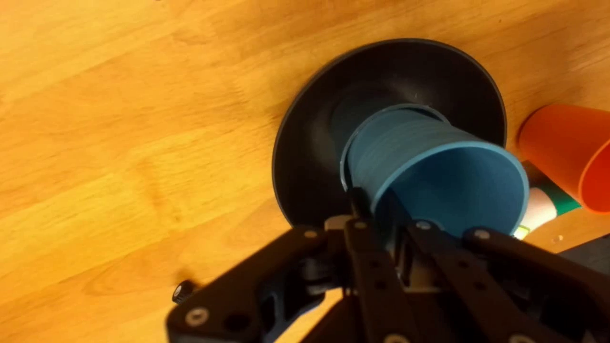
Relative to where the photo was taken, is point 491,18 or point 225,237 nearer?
point 491,18

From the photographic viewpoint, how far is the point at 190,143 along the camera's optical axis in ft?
0.940

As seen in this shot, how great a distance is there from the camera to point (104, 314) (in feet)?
1.169

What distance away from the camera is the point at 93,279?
0.335 m

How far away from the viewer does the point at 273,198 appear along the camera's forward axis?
32.3 cm

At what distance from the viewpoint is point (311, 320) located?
120 millimetres

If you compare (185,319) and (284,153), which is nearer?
(185,319)

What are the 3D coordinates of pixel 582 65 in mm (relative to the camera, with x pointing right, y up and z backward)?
(241, 94, -306)

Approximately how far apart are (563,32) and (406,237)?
277 mm

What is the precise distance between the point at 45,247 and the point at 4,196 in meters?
0.056

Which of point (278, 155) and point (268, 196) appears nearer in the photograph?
point (278, 155)

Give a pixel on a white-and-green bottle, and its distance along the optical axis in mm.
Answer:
(548, 205), 329 mm

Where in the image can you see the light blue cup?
[450,186]

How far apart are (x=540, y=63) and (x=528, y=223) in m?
0.146

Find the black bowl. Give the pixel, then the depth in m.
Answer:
(310, 157), 0.291 m

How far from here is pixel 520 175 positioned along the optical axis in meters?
0.155

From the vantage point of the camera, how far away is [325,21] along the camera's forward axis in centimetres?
25.8

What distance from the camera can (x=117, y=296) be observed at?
1.141ft

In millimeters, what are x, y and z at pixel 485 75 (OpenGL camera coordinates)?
(115, 63, -225)

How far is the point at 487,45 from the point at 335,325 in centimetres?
28.3

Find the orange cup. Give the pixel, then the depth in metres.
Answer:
[567, 150], 0.269 metres
